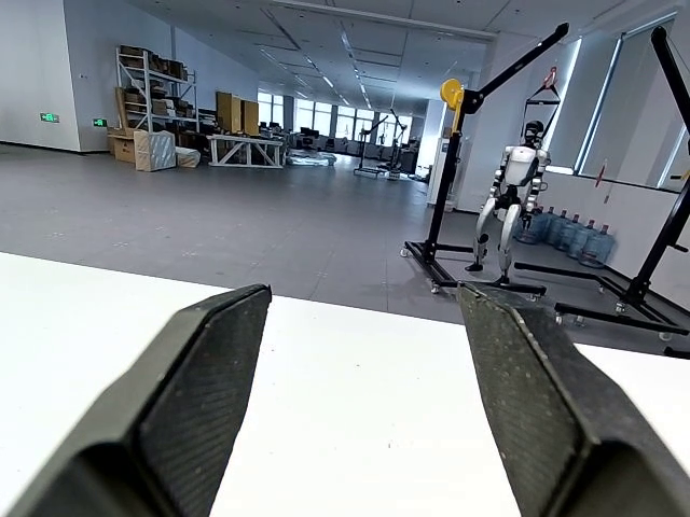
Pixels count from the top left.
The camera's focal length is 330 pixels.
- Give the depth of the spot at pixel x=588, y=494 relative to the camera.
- ~5.4 cm.
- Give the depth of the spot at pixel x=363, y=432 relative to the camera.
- ~27.8 cm.
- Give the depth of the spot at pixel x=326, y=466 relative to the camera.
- ~24.5 cm.
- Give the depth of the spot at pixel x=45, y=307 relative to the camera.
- ~37.5 cm.
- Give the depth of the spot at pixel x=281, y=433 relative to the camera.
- ~26.5 cm.
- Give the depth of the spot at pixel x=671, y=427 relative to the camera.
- ~33.3 cm.
